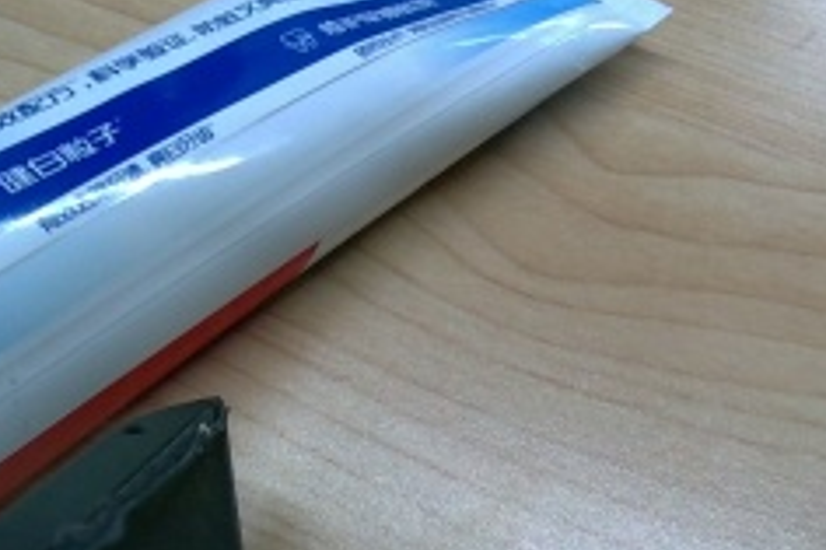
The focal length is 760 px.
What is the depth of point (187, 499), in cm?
7.3
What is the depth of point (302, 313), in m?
0.12
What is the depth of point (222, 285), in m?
0.10
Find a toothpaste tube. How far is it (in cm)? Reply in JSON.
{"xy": [131, 162], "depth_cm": 9.4}
